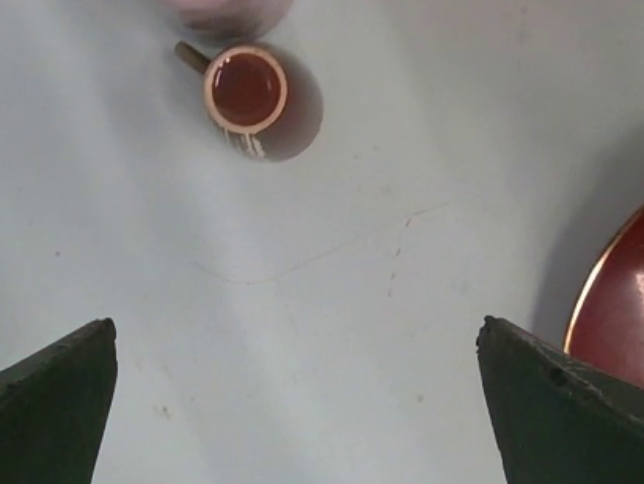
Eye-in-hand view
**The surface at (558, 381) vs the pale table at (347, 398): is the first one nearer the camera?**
Yes.

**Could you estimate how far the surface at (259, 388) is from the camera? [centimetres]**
Estimated at 39.9 cm.

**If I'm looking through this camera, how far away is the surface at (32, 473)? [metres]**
The camera is 0.100 m from the surface at (32, 473).

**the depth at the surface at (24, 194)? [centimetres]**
Its depth is about 39.5 cm.

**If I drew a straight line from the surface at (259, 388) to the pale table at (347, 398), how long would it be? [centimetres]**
Estimated: 5.8 cm.

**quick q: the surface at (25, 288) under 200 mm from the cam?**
No.

